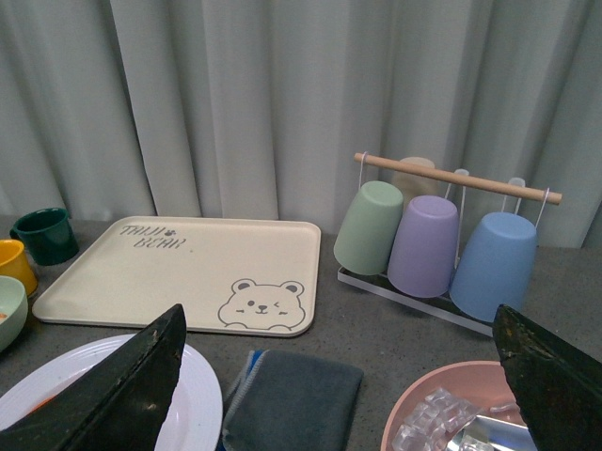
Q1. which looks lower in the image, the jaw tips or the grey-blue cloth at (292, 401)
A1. the grey-blue cloth at (292, 401)

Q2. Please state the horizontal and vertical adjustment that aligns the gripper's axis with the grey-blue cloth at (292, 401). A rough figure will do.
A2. left 2 cm / down 26 cm

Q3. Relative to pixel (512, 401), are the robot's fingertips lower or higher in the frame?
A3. higher

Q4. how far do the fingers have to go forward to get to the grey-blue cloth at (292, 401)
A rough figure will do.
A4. 16 cm

